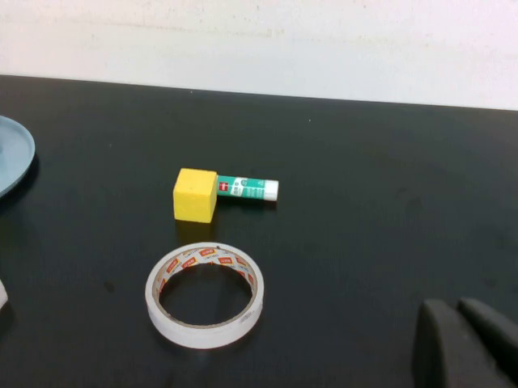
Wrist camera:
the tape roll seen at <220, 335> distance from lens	379 mm.
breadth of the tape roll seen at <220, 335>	95 mm.
